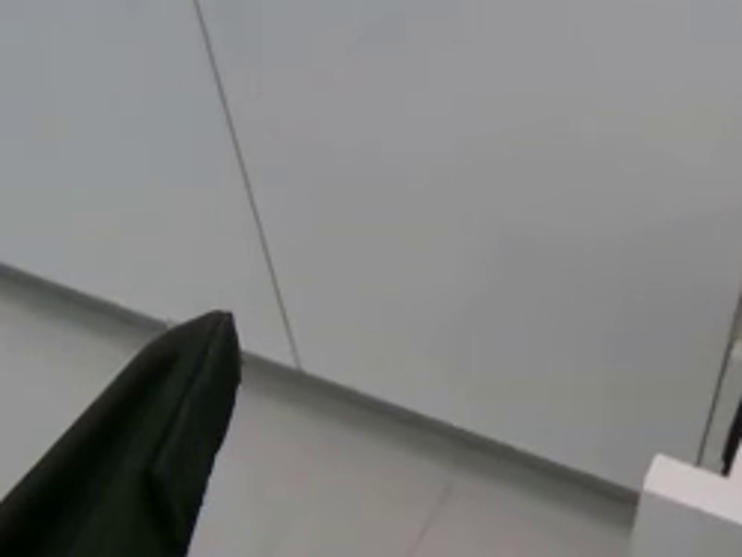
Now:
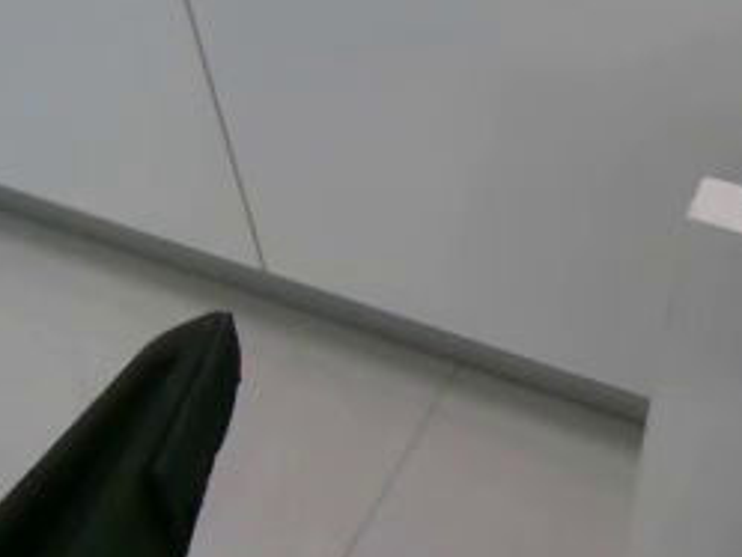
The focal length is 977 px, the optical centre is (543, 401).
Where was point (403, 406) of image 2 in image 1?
[420, 486]
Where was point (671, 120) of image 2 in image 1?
[654, 282]
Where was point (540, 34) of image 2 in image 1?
[545, 211]
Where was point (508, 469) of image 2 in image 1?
[512, 545]
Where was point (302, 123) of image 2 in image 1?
[338, 257]
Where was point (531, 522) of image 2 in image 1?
out of view
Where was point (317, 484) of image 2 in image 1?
out of view
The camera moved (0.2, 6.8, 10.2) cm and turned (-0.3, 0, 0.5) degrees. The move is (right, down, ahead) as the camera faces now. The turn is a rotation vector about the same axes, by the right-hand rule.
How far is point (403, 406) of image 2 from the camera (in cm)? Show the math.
In image 1: (420, 486)
Lens distortion: small
With the camera's turn undone = (420, 486) rotated by (0.3, 0, -0.5) degrees = (421, 482)
Parallax in y = 482 − 406 = 76 px
Pixels from centre = 482 − 401 = 81 px
Depth = (focal length × move down − pixels from centre × move ahead) ÷ parallax = (977 × 6.8 − 81 × 10.2) ÷ 76 = (6643.6 − 826.2) ÷ 76 = 5817.4 ÷ 76 = 76.5 cm
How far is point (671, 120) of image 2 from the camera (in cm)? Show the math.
In image 1: (654, 282)
Lens distortion: small
With the camera's turn undone = (654, 282) rotated by (0.3, 0, -0.5) degrees = (653, 276)
Parallax in y = 276 − 120 = 156 px
Pixels from centre = 276 − 401 = -125 px
Depth = (focal length × move down − pixels from centre × move ahead) ÷ parallax = (977 × 6.8 − (-125) × 10.2) ÷ 156 = (6643.6 − (-1275)) ÷ 156 = 7918.6 ÷ 156 = 50.8 cm
